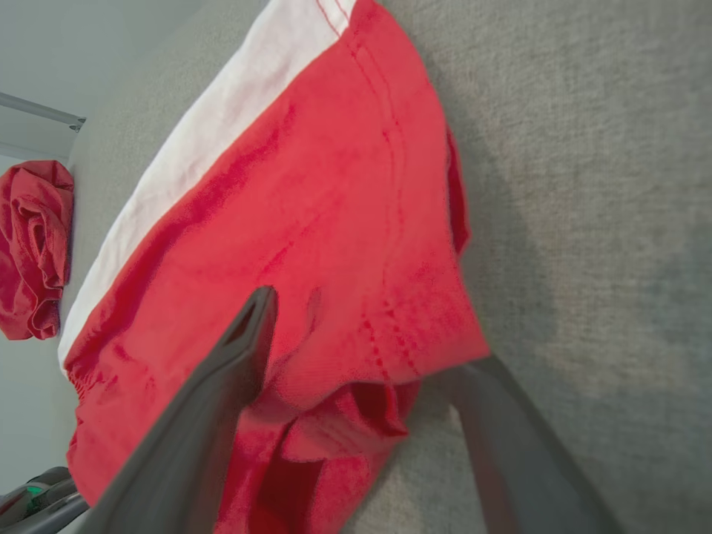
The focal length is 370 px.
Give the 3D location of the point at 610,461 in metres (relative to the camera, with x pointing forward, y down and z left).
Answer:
(0.088, 0.046, -0.060)

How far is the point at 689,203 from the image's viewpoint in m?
0.08

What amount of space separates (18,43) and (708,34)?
3.060 feet

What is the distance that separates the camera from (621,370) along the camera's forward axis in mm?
88

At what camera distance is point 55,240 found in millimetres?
359

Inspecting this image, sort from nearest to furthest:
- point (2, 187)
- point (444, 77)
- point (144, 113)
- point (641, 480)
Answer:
point (641, 480)
point (444, 77)
point (144, 113)
point (2, 187)

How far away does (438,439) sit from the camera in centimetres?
11.3

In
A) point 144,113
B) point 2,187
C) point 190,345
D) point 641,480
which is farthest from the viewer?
point 2,187

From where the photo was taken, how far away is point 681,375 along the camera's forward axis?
0.268ft

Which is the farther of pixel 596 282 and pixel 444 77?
pixel 444 77

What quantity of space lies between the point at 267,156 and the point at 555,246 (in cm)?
12.6

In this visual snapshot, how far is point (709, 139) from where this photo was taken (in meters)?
0.08

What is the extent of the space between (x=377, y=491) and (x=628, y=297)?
9.7cm

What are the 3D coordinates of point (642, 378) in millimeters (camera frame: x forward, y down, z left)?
(86, 26, -66)

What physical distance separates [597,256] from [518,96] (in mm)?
51

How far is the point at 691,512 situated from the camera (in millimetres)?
78

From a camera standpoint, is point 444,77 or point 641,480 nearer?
point 641,480

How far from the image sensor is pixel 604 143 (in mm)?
94

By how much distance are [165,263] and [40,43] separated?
28.69 inches

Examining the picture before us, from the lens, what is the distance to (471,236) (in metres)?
0.11

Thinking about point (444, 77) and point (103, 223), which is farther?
point (103, 223)

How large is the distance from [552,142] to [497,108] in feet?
0.07

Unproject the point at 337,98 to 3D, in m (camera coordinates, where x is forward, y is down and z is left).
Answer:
(0.144, -0.067, 0.007)
